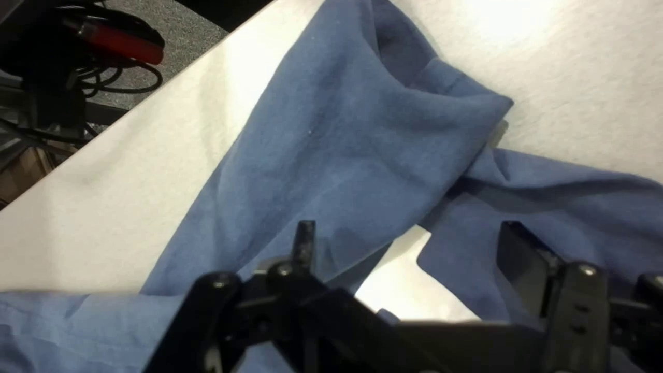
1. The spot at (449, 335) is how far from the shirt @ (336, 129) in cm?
Somewhere around 11.7 cm.
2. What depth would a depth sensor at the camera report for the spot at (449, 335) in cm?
The depth is 9.2 cm.
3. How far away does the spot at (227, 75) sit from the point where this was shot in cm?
The depth is 23.7 cm.
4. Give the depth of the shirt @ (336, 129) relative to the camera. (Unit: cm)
18.7 cm, roughly.
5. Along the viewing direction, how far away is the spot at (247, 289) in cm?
Maybe 11.6 cm.
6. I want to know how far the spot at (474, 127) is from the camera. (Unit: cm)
The depth is 16.0 cm.
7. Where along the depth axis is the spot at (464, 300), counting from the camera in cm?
The spot at (464, 300) sits about 18.5 cm away.
